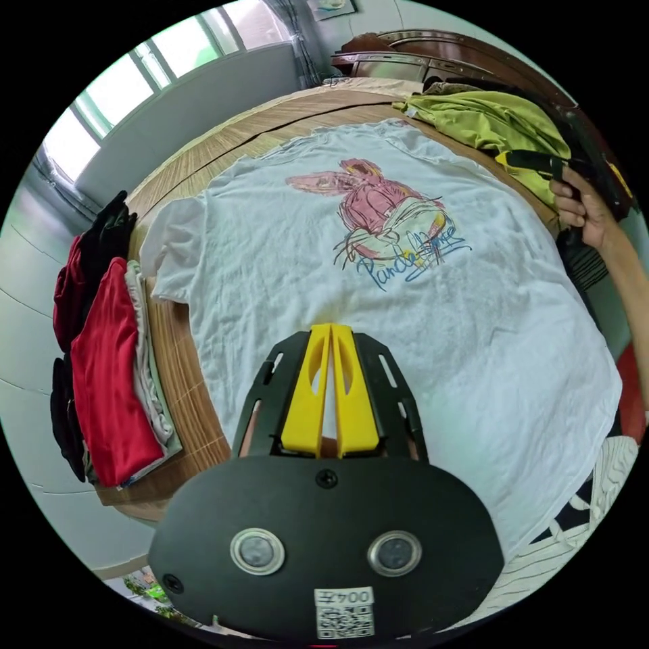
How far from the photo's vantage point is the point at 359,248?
0.803 feet

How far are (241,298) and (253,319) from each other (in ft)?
0.14

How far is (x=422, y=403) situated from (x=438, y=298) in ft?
0.41

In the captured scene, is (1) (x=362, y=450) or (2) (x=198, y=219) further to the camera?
(2) (x=198, y=219)

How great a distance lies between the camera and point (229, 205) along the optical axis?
0.32m

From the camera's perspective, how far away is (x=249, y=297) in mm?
252

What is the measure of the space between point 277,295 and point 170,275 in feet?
0.69

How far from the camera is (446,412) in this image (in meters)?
0.18

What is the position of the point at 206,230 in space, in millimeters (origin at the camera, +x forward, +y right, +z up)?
(302, -237, 197)

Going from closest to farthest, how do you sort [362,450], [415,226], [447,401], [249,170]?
[362,450]
[447,401]
[415,226]
[249,170]

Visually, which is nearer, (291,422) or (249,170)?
(291,422)

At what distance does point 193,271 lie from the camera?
10.62 inches

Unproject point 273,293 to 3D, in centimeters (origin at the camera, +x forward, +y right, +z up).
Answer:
(24.7, -7.1, 4.9)

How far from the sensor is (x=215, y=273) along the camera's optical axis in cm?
27.4

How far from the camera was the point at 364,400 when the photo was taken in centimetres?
7.6

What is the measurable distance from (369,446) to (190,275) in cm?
34.5

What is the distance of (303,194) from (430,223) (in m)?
0.23

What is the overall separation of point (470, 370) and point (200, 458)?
37.2cm

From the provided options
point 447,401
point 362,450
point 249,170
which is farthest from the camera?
point 249,170

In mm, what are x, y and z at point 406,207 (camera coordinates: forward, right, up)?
(249, 126, 194)

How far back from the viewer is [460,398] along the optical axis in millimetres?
177

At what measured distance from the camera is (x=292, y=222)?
277 mm
